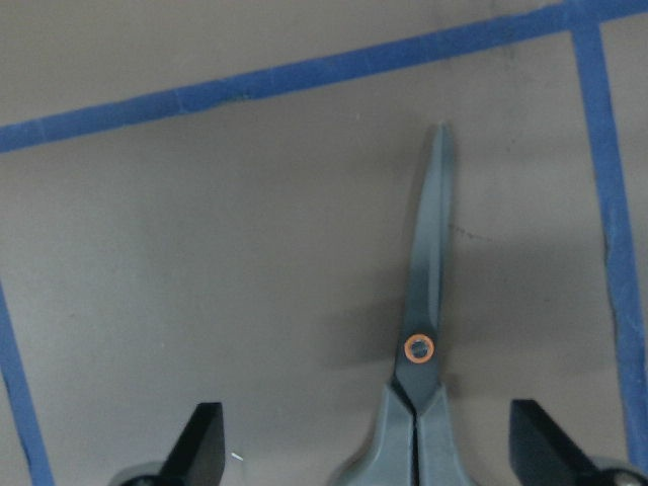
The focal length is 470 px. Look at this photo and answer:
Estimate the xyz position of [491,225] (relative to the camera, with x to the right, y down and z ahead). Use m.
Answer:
(0.061, -0.006, 0.176)

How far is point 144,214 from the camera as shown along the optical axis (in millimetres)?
183

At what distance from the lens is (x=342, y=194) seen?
17.8cm

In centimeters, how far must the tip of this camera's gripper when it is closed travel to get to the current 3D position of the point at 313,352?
3.4

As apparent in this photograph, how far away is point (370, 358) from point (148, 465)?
0.103 m

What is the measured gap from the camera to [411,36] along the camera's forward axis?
17.0 centimetres

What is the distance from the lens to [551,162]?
17.2 cm

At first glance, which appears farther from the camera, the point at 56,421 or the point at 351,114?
the point at 56,421

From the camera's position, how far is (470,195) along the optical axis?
17.5cm

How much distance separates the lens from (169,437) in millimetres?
192

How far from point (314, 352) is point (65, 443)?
0.113 meters

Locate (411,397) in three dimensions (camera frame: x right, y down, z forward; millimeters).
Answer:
(32, 59, 179)

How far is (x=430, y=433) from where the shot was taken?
178mm

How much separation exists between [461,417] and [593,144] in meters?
0.115

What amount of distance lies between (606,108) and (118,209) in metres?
0.187

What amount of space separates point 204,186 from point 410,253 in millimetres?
83

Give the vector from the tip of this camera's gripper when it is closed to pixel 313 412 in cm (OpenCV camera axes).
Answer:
(-1.8, 1.0, 2.7)

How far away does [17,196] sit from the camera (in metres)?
0.186

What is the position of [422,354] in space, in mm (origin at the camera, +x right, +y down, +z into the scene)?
(35, 42, 175)

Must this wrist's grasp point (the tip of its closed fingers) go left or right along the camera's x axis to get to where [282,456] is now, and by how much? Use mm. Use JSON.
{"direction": "left", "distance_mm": 30}

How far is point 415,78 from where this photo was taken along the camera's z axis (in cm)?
17.1

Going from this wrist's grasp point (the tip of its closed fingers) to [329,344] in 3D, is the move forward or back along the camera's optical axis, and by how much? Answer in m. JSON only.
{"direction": "forward", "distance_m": 0.024}

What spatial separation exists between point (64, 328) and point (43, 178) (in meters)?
0.061

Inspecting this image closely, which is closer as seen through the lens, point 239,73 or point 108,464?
point 239,73
